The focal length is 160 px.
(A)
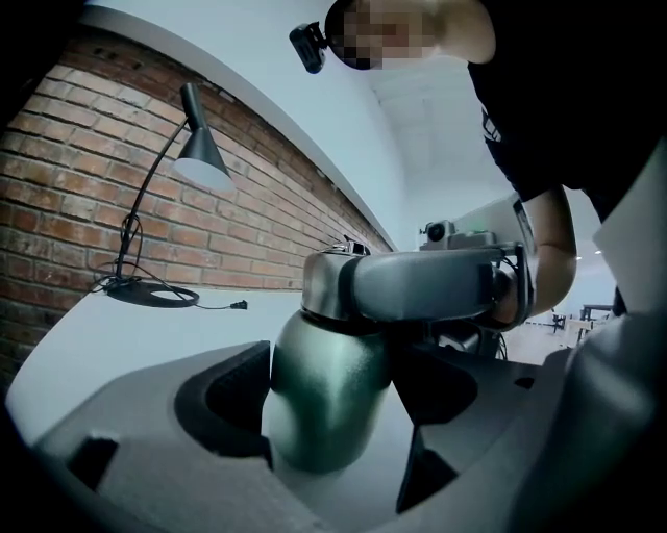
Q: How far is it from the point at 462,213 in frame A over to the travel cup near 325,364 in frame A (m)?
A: 3.26 meters
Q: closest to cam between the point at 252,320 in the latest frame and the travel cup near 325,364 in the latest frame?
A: the travel cup near 325,364 in the latest frame
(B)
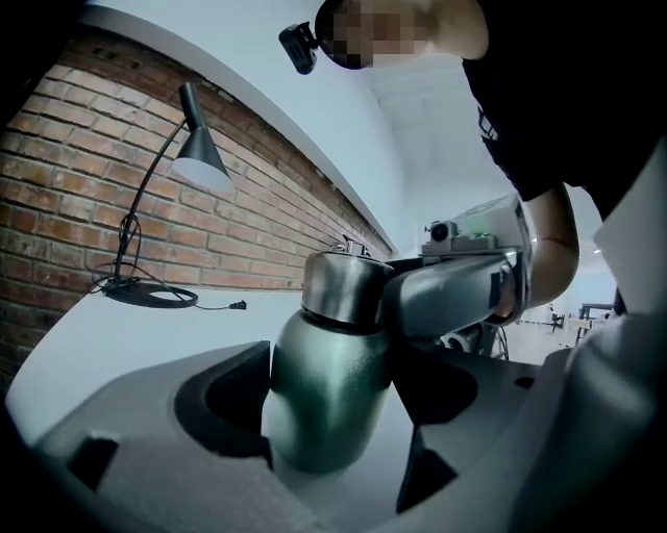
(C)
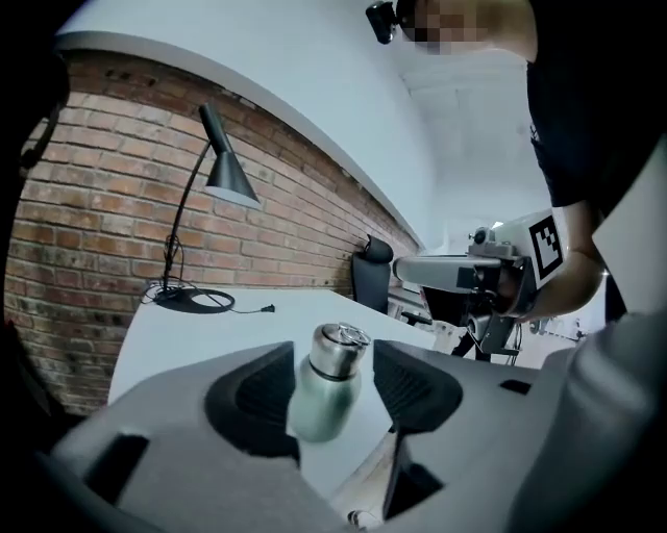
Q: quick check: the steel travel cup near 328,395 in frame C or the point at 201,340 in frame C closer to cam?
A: the steel travel cup near 328,395 in frame C
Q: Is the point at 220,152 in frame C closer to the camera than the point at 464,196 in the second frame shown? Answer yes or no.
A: yes
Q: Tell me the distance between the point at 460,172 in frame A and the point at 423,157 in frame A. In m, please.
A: 0.75 meters
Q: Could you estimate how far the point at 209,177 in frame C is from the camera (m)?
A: 0.28 meters
